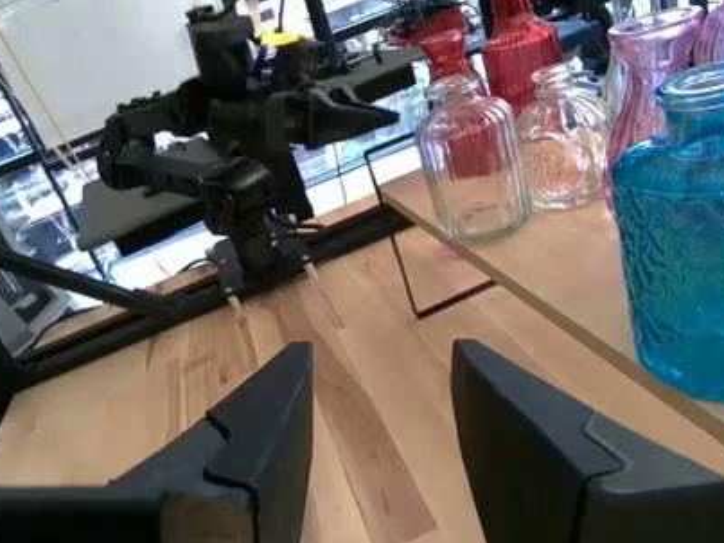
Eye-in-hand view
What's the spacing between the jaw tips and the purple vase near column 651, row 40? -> approx. 227 millimeters
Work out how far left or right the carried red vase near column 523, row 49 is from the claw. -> right 135 millimeters
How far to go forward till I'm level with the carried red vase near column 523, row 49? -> approx. 375 millimeters
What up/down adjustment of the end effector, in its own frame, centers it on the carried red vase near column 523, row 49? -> up 54 millimeters
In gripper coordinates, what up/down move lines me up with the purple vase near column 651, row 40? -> up 59 millimeters
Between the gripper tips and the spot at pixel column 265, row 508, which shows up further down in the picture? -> the spot at pixel column 265, row 508
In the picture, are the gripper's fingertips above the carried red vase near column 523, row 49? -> no
